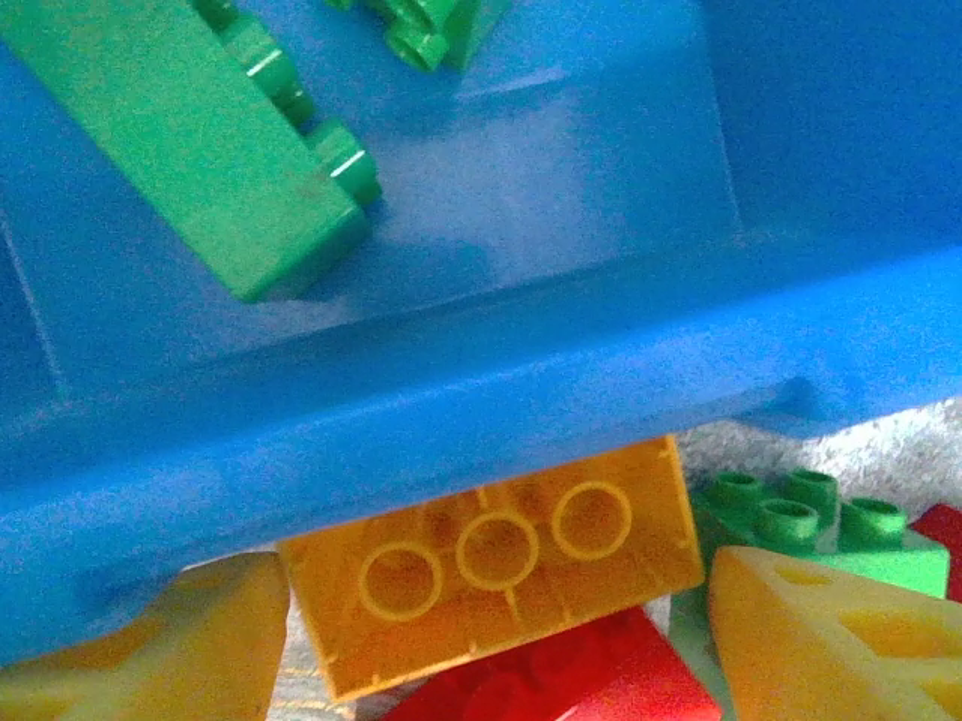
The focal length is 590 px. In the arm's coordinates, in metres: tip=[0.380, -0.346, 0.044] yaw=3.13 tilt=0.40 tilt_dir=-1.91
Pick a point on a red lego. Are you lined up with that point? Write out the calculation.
Red lego: at (609, 669)
Where the gripper would land: (496, 583)
Offset right in the image ≈ 0.017 m
Offset up in the image ≈ -0.012 m
Image right, in the arm's axes = (cos(yaw), sin(yaw)) = (cos(3.13), sin(3.13)) = (-1.000, 0.012)
Image up, in the arm's axes = (-sin(yaw), cos(yaw)) = (-0.012, -1.000)
Move = offset right × image right + offset up × image up = 0.017 × (-1.000, 0.012) + (-0.012) × (-0.012, -1.000) = (-0.017, 0.012) m
Target = tip + move = (0.380, -0.346) + (-0.017, 0.012) = (0.363, -0.334) m
Length of the move = √((-0.017)² + 0.012²) = 0.021 m
Lined up (within 0.02 m)? 0.021 ≥ 0.02, so no
